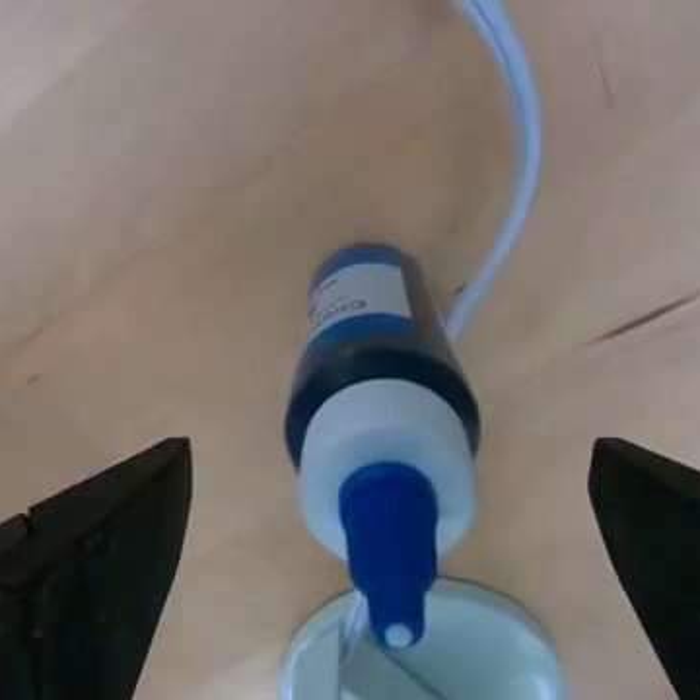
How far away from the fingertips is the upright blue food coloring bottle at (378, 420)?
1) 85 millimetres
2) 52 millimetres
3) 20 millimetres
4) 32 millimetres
3)
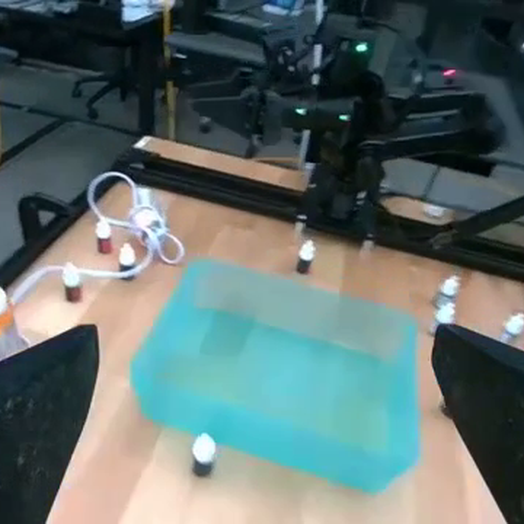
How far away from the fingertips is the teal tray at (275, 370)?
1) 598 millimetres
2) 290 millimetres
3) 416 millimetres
3)
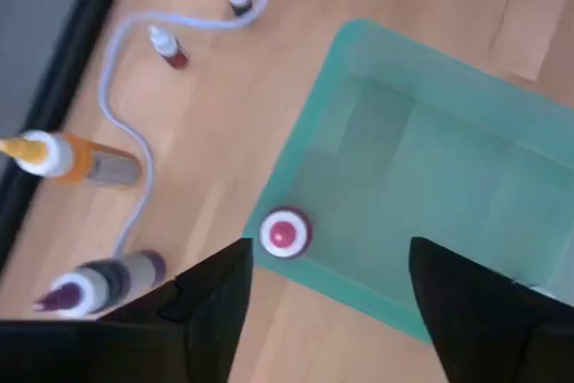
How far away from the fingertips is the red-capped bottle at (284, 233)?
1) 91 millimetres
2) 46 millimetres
1)
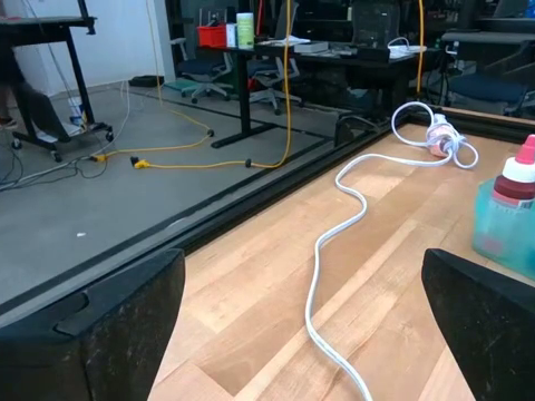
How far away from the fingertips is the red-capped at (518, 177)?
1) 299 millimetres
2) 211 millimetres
1)
